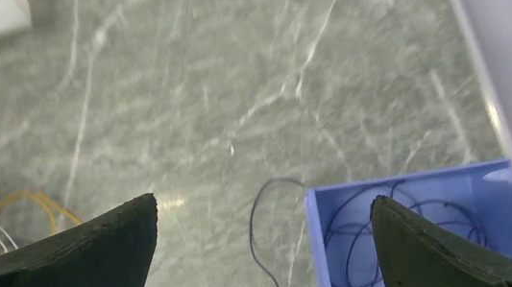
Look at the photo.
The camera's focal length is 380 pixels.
Left of the end effector or right of it, where's the blue tray @ column 409, row 177?
A. right
B. left
A
Could you estimate how far the blue tray @ column 409, row 177 is from the camera?
A. 15.4 cm
B. 31.4 cm
C. 129.2 cm
D. 63.6 cm
B
